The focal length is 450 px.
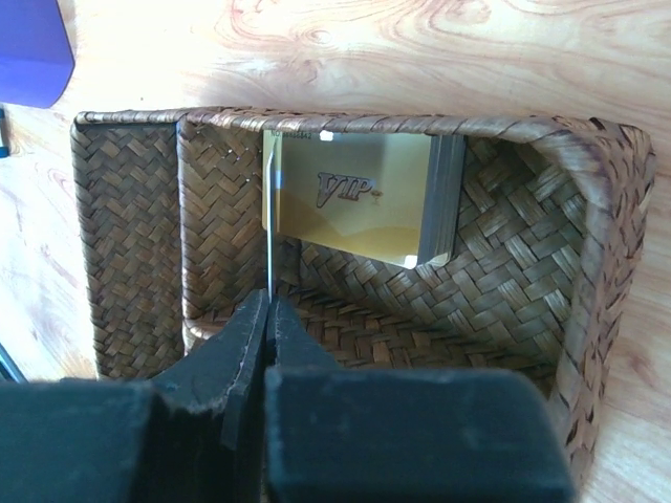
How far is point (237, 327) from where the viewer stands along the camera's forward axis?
110 mm

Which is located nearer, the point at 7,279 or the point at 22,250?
the point at 22,250

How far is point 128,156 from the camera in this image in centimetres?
27.1

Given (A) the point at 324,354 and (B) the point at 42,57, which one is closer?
(A) the point at 324,354

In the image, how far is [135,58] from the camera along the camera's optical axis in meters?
0.320

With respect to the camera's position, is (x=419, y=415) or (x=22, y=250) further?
(x=22, y=250)

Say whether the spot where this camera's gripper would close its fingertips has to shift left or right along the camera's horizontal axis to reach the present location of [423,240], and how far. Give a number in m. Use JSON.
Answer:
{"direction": "right", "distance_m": 0.055}

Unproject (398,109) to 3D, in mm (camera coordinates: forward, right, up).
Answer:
(205, 28, 64)

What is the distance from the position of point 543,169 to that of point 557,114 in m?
0.020

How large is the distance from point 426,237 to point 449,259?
0.026 metres

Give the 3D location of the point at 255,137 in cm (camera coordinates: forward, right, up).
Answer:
(21.2, -3.9, 5.4)

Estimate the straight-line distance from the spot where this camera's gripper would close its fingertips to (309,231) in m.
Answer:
0.065

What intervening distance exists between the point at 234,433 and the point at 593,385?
11.8cm

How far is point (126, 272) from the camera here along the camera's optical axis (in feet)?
0.937

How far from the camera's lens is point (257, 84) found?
25.2cm

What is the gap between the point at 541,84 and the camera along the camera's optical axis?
0.559 ft

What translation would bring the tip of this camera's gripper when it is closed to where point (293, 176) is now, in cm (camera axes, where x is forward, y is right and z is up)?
(5.8, 0.2, 5.2)

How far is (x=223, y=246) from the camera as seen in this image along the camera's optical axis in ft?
0.691

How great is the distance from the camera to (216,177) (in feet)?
0.650

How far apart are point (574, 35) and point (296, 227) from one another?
128 mm

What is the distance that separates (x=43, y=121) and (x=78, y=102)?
0.306 feet

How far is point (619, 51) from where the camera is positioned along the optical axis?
0.511ft

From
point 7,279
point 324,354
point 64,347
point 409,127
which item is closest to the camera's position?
point 324,354

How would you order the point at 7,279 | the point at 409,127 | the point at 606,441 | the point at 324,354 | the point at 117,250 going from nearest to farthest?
1. the point at 324,354
2. the point at 409,127
3. the point at 606,441
4. the point at 117,250
5. the point at 7,279

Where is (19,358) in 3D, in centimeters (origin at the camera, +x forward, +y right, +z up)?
(67.9, -51.5, -17.6)

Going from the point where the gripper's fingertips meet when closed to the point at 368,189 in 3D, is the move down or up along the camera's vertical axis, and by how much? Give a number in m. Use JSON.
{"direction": "up", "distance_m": 0.042}
